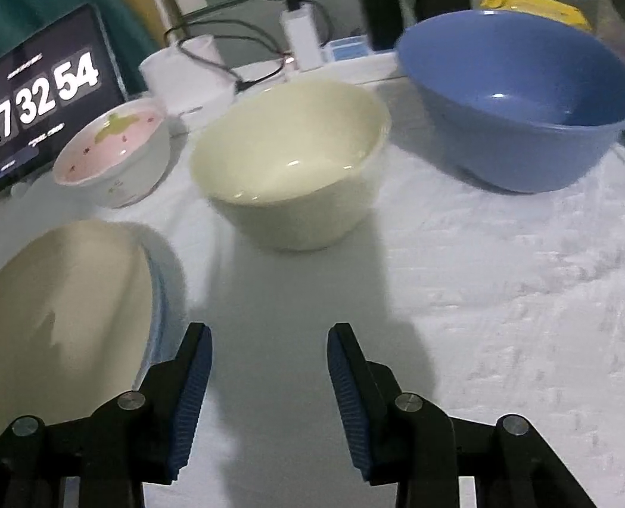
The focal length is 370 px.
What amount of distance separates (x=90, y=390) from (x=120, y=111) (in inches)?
10.55

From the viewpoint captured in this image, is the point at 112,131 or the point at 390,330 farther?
the point at 112,131

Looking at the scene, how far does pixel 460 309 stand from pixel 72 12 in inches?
19.64

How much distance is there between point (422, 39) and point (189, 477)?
0.30 meters

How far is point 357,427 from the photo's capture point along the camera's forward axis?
8.1 centimetres

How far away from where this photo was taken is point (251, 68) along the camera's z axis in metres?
0.40

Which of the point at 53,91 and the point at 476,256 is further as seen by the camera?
the point at 53,91

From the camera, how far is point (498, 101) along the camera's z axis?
9.77 inches

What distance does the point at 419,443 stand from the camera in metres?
0.07

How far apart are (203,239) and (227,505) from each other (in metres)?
0.18

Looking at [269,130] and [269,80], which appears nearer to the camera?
[269,130]

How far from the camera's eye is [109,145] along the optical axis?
12.58 inches

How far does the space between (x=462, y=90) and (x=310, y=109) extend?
0.393 feet

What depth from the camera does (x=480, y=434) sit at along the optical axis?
7.4 centimetres

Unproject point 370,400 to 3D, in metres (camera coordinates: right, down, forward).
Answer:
(0.014, 0.035, 0.082)

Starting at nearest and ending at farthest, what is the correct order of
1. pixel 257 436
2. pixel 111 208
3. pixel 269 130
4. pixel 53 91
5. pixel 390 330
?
pixel 257 436 < pixel 390 330 < pixel 269 130 < pixel 111 208 < pixel 53 91

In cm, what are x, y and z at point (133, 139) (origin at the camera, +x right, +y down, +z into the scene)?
(-18.0, -11.6, 32.6)

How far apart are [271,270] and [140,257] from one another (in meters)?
0.08

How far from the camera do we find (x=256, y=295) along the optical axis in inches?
8.50

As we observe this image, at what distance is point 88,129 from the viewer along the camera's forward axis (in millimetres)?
303

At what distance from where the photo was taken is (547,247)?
0.19 meters

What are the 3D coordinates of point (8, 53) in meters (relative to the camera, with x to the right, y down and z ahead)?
(-0.386, -0.260, 0.298)

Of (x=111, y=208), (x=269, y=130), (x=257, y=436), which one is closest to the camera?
(x=257, y=436)
